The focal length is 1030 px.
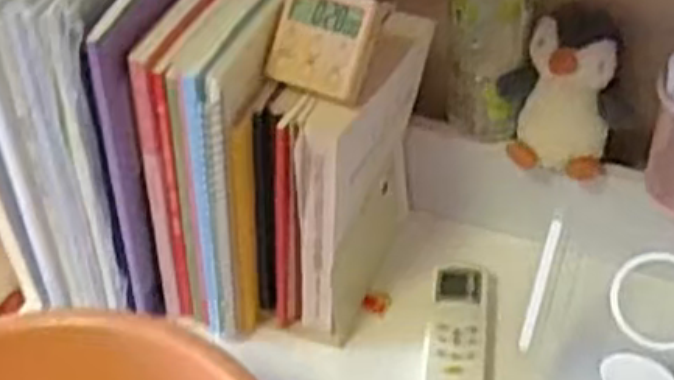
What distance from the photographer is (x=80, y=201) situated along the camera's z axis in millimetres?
736

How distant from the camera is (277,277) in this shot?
0.778 m

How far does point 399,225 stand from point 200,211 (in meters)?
0.215

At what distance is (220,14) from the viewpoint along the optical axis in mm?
668

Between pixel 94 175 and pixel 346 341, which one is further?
pixel 346 341

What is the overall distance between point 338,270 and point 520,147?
166 millimetres

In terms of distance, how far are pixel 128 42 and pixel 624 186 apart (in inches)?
15.06

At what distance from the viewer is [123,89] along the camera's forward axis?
2.144 ft

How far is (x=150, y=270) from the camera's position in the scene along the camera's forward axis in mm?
774

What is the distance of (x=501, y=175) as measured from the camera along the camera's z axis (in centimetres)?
83.2

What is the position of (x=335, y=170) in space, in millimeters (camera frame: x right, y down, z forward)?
(-1, -13, 674)

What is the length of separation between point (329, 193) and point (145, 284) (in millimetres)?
184

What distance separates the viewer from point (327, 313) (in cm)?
77.7

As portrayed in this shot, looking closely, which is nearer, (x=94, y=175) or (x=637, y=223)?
(x=94, y=175)

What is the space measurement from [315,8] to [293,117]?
0.071 m

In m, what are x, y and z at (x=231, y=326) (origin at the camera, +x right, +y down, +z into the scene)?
(-0.081, 0.105, 0.796)

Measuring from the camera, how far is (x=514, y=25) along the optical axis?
74.2 cm

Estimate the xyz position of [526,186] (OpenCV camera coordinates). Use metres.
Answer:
(0.152, -0.003, 0.820)

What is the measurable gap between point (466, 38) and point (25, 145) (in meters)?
0.324

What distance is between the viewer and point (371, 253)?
828mm

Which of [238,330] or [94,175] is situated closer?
[94,175]
